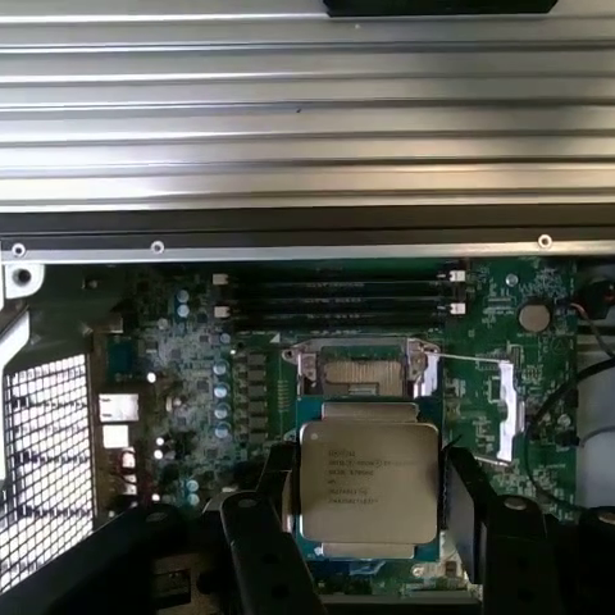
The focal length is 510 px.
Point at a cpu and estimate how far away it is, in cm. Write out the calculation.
Position in the image: (368, 477)
Opposite edges: (369, 402), (369, 551)
Apparent size = 551 − 402 = 149 px
Real size ≈ 4.0 cm
Distance = focal length × real size ÷ apparent size = 510 × 4.0 ÷ 149 = 13.7 cm
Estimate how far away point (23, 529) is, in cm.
22.0
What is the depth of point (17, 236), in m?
0.178
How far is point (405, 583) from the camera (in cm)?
33.9
